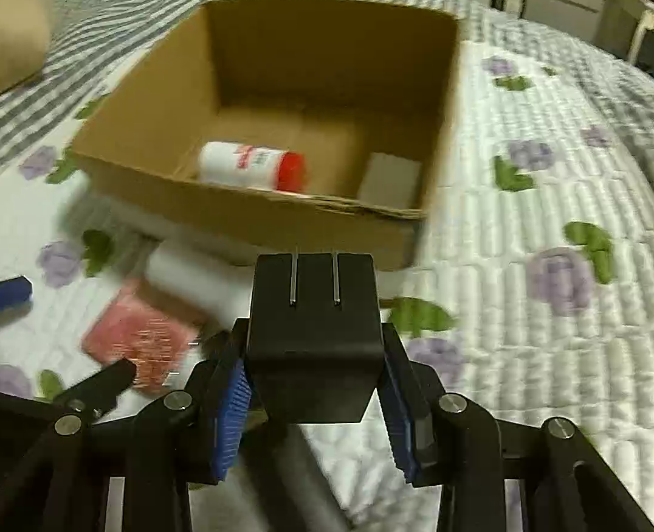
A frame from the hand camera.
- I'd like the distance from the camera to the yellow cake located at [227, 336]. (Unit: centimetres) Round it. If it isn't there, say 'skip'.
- skip
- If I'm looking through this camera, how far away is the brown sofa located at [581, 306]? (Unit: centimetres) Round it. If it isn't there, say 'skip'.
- skip
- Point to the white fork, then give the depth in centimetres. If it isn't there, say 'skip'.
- skip
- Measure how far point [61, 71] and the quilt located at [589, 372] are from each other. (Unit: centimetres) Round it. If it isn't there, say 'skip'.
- 53cm
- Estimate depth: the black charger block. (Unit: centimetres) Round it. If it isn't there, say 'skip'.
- 10cm
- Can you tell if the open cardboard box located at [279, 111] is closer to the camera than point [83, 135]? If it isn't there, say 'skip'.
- no
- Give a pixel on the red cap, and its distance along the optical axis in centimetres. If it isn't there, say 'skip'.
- [291, 172], 26cm
